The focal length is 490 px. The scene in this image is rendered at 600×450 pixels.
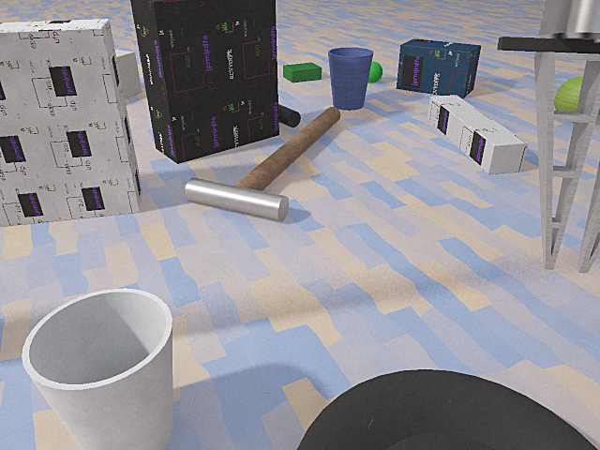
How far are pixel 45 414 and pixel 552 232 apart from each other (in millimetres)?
316

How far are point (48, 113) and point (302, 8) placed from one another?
5.144 ft

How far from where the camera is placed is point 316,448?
0.866 feet

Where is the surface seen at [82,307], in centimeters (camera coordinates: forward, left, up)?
(27.0, 12.1, -4.6)

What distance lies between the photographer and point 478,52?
85.0cm

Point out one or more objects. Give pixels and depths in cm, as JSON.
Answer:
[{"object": "cup", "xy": [349, 76], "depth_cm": 76.4}, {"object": "block", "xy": [302, 72], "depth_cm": 94.0}, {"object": "hammer", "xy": [262, 176], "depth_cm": 53.7}]

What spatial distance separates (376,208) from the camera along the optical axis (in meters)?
0.52

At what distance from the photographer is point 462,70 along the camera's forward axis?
0.83m

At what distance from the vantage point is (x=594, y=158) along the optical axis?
62.6 centimetres

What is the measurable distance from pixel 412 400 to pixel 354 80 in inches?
22.86

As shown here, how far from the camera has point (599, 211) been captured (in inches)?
9.65

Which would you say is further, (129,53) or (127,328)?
(129,53)

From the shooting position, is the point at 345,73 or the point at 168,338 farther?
the point at 345,73

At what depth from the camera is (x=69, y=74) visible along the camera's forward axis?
0.43 metres

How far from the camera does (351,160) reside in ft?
2.05

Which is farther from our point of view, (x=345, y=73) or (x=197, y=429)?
(x=345, y=73)

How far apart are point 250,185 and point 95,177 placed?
6.11 inches

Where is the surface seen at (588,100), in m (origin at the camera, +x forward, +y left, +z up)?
(0.232, -0.138, 0.059)
